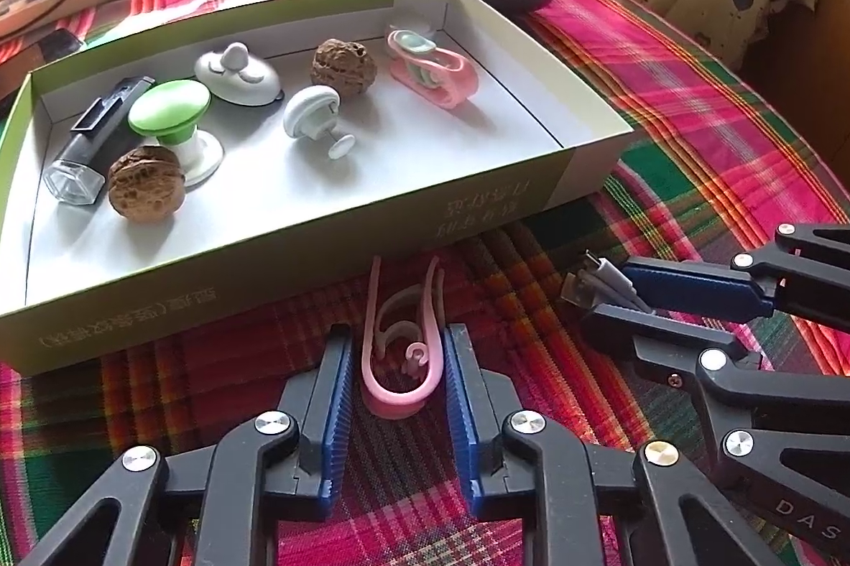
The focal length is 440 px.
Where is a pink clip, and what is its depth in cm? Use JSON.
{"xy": [442, 75], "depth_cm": 19.1}
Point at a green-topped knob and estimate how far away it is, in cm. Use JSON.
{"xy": [167, 114], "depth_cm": 14.1}
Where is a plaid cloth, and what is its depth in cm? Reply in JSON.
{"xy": [713, 160], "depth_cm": 21.2}
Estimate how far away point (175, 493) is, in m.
0.06
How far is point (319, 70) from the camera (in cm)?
18.6
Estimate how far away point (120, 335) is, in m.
0.11
